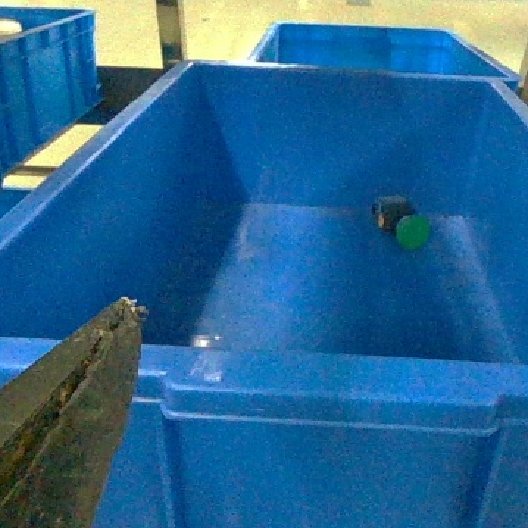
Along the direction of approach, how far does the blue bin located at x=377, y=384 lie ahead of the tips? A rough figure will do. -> 7 cm
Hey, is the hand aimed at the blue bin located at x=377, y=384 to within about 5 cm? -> no
